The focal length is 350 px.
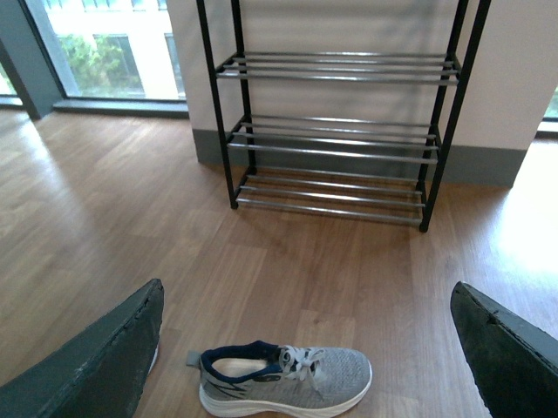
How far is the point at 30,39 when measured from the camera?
1.518 meters

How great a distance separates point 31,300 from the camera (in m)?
0.731

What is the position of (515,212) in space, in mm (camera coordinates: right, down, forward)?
(621, -1, 904)

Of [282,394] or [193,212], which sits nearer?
[282,394]

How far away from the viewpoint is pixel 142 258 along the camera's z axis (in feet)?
2.673

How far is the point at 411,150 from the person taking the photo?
97.7 cm

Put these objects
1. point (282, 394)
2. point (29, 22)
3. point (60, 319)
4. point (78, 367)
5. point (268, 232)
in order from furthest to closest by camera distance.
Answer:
point (29, 22) → point (268, 232) → point (60, 319) → point (282, 394) → point (78, 367)

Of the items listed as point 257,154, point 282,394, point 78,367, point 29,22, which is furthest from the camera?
point 29,22

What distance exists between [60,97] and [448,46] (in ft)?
5.691

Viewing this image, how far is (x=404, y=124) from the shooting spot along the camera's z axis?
3.066 feet

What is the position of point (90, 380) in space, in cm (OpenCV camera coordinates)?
(-3.6, 3.2, 6.5)

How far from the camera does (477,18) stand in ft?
1.710

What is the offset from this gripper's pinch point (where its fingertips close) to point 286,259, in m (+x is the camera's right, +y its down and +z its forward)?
(0.008, 0.084, 0.692)

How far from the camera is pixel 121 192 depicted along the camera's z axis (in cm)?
104.3

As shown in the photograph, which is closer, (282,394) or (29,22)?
(282,394)

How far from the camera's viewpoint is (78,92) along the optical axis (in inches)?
68.30

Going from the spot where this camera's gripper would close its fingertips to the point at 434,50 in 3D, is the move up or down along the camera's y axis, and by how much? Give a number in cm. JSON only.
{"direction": "up", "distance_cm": 39.4}

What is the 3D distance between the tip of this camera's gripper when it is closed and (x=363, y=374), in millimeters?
509

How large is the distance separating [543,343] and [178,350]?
64.3 cm

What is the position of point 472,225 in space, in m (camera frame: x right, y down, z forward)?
(0.485, 0.030, 0.868)

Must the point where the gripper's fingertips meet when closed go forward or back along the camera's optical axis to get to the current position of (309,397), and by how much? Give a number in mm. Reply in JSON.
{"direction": "forward", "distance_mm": 413}

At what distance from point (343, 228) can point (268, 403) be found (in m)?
0.473

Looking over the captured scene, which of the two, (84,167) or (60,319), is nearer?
(60,319)

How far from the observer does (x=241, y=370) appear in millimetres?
514

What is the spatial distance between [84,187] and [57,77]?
36.57 inches

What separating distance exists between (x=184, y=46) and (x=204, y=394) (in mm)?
884

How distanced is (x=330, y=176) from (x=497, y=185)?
19.19 inches
